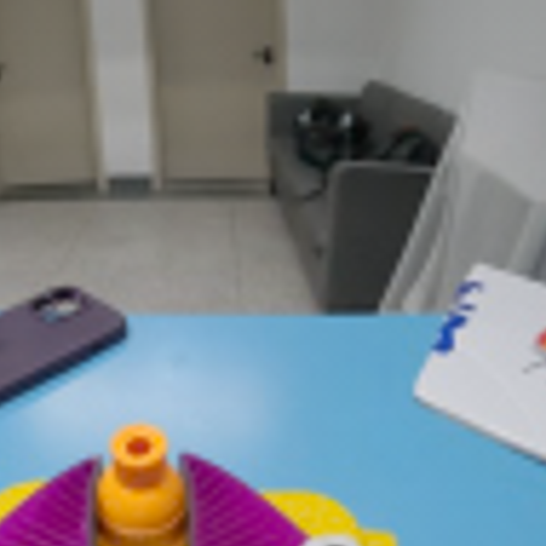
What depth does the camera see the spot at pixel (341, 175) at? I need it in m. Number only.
1.525
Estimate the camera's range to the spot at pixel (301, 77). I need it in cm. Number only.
324.3
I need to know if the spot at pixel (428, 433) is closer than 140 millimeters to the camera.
no
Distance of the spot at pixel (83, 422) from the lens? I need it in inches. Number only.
10.2
